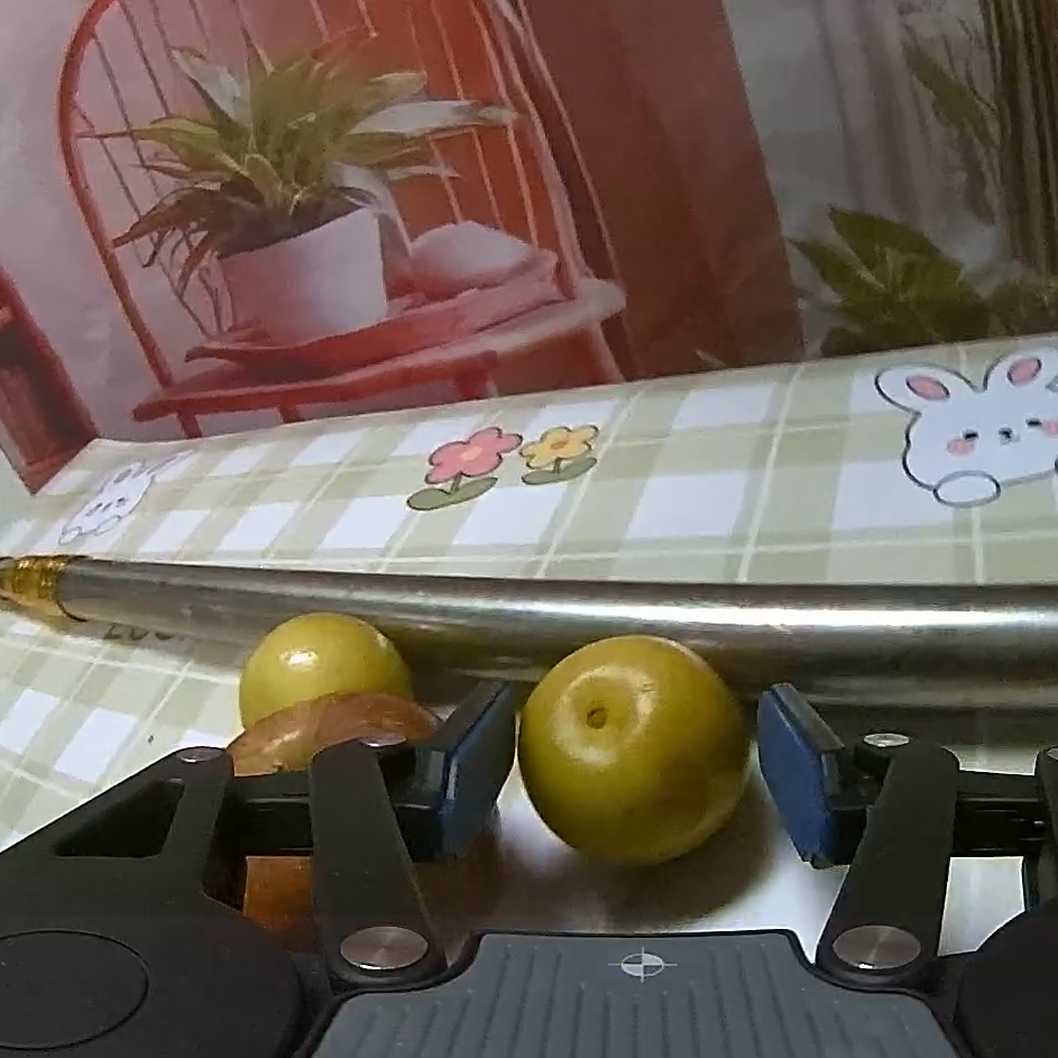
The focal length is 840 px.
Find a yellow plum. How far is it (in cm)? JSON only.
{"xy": [632, 761], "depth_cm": 14.7}
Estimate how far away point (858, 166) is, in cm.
45.0
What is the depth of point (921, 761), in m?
0.09
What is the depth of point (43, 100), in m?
0.48
